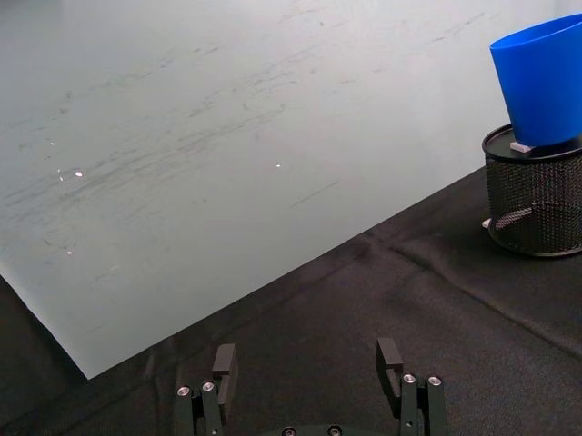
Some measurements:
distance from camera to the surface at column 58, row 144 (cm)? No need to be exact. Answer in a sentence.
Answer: Measured from the camera, the surface at column 58, row 144 is 58 cm away.
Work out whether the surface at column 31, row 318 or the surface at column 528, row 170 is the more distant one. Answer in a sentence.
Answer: In terms of distance to the camera, between the surface at column 31, row 318 and the surface at column 528, row 170 the larger belongs to the surface at column 31, row 318.
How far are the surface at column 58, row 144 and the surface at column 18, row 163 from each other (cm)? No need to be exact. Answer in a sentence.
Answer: The distance from the surface at column 58, row 144 to the surface at column 18, row 163 is 7 cm.
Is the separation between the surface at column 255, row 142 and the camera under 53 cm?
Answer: No
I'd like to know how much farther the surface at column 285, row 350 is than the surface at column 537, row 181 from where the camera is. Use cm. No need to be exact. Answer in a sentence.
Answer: With the surface at column 537, row 181 set to zero depth, the surface at column 285, row 350 sits at 5 cm.
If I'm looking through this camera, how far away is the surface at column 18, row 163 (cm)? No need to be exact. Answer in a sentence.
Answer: Looking through the camera, the surface at column 18, row 163 is about 57 cm away.
